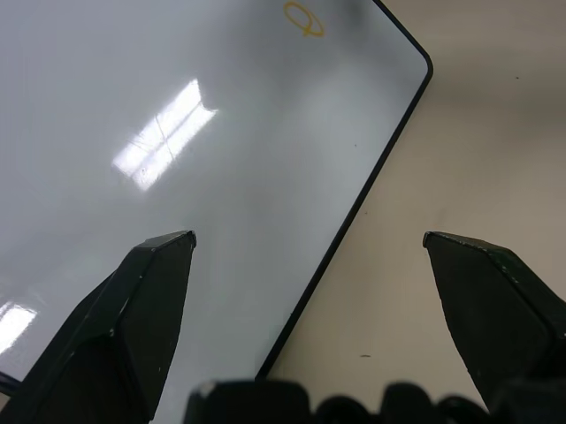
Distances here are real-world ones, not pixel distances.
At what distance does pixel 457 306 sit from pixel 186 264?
0.238 feet

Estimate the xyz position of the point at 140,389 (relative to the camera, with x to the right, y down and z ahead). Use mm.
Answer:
(-27, 33, 64)

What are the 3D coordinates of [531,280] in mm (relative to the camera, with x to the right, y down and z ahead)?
(50, 14, 69)

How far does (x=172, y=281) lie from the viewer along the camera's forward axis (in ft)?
0.276

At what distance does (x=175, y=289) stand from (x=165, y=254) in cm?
1.1

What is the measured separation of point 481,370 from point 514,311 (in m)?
0.018

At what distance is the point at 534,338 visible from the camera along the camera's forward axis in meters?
0.062

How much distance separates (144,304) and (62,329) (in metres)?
0.014

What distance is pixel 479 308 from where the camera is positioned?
0.077 metres

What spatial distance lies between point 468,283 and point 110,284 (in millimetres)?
79

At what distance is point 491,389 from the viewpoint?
0.073 m

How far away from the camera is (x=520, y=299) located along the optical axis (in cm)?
6.6

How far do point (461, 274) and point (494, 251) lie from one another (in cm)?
1.1

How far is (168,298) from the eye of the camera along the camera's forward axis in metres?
0.080

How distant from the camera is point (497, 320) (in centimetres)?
7.2

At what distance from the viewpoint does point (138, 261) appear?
0.235 feet

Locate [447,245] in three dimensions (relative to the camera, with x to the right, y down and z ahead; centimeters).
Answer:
(4.5, 0.9, 9.4)

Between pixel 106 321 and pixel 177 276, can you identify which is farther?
pixel 177 276

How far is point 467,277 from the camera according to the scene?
0.083m
